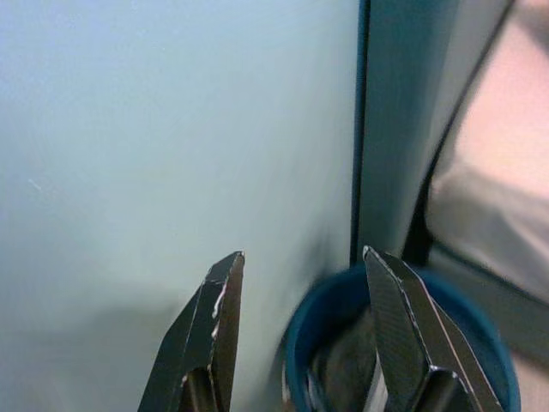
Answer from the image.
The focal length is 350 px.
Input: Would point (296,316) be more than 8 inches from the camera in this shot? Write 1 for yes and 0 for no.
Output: 1
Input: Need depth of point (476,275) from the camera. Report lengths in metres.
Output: 0.531 metres
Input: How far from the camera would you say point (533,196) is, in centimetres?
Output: 41.0 centimetres
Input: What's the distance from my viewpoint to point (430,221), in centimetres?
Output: 52.1 centimetres
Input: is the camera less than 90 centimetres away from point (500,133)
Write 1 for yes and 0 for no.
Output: 1
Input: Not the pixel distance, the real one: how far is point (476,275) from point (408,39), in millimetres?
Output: 383 millimetres
